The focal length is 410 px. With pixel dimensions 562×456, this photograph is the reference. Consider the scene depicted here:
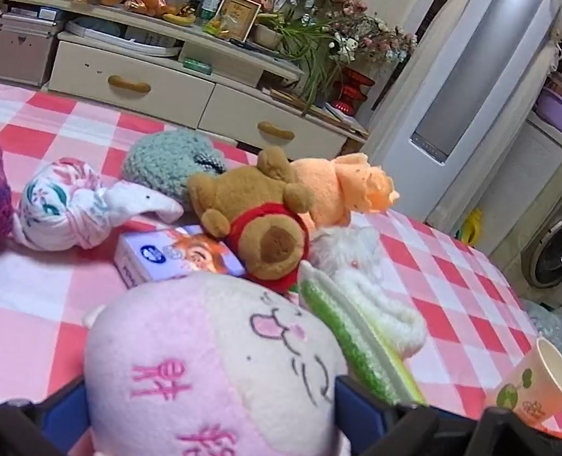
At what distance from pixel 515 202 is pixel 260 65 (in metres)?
1.295

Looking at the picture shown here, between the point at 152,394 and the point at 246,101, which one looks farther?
the point at 246,101

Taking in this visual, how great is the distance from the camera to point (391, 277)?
412mm

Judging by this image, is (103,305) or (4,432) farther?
(103,305)

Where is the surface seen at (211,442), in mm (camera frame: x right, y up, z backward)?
(-17, -55, -94)

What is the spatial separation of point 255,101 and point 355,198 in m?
1.082

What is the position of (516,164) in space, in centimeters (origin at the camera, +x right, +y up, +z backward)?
(113.4, 33.3, -171.2)

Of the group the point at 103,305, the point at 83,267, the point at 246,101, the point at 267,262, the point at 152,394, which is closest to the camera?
the point at 152,394

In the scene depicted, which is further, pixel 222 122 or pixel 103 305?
pixel 222 122

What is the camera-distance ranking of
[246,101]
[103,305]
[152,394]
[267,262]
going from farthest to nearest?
[246,101]
[267,262]
[103,305]
[152,394]

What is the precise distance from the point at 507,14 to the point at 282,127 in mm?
956

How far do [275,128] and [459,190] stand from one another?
2.388 ft

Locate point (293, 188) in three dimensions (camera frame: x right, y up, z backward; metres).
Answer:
(0.009, 0.027, -0.281)

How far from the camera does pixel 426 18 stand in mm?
1484

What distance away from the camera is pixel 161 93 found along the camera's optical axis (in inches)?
48.01

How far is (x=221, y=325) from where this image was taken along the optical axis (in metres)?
0.113

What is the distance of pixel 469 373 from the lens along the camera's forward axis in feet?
1.138

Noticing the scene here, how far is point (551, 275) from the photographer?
174.5cm

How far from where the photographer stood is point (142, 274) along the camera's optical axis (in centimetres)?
21.7

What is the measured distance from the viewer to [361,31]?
1.416 meters

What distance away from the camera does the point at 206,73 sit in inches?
48.83

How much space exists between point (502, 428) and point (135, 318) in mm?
105

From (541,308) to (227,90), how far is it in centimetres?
110.1
